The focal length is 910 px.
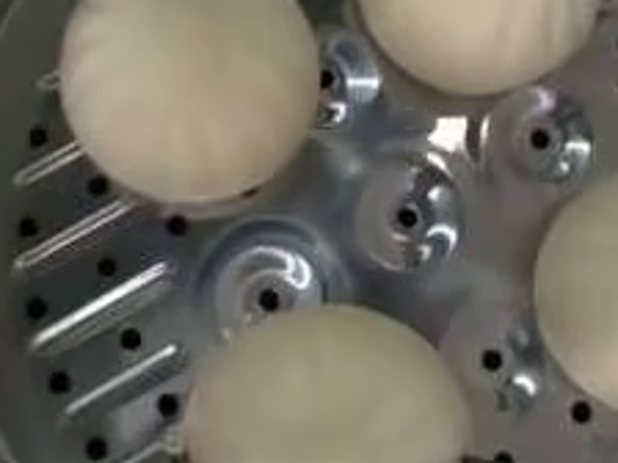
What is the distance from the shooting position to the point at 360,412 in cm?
22.7

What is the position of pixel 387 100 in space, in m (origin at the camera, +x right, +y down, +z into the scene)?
(0.025, -0.041, 0.288)

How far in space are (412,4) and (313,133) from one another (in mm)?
50

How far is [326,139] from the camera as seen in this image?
285mm

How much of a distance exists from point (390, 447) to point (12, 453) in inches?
4.72

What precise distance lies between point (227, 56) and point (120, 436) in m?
0.12

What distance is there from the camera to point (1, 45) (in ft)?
0.88

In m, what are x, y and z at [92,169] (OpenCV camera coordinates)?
(-0.068, -0.019, 0.281)

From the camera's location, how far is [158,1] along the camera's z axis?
24.5 cm

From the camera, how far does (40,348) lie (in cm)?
26.9

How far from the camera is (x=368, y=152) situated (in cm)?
28.5

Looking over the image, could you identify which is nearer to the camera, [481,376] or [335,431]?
[335,431]

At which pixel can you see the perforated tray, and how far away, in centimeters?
[81,276], 27.4 centimeters

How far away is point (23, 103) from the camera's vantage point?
10.86 inches

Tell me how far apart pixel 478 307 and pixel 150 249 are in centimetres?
10.3

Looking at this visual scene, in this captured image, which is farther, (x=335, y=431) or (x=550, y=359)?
(x=550, y=359)

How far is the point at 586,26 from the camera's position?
27.3 centimetres
